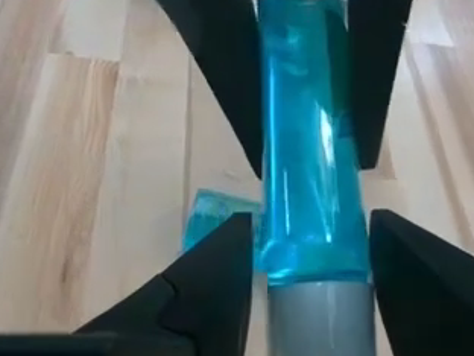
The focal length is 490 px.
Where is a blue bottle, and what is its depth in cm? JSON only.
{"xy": [313, 241], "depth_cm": 9.1}
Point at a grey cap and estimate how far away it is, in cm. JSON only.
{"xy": [322, 311], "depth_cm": 8.6}
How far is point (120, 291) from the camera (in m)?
0.231
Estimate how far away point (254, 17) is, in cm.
11.1
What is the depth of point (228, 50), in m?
0.105
